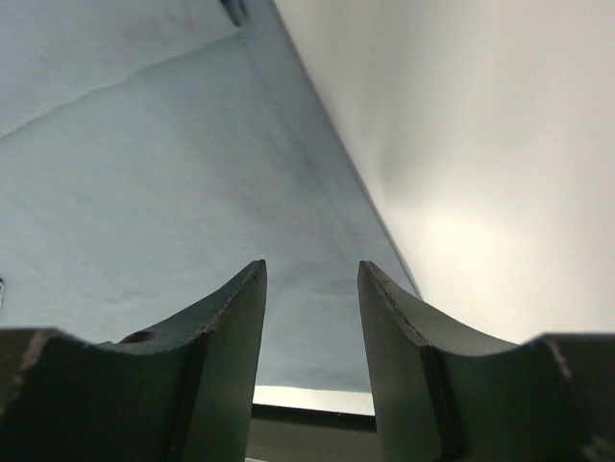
Which sits further from the lens, the grey t-shirt located at (145, 192) or the spot at (298, 16)?
grey t-shirt located at (145, 192)
The spot at (504, 142) and the spot at (411, 260): which is further from the camera?
spot at (411, 260)
What's farther from the viewpoint: the spot at (220, 437) or the spot at (99, 50)?
spot at (99, 50)
The spot at (457, 90) is how far from the camera (inches)?
6.1
For this image, determine the depth of the spot at (238, 334). I need it in inches.
3.9
The spot at (298, 16) is how far from the grey t-shirt located at (145, 192) (inches)?
6.2
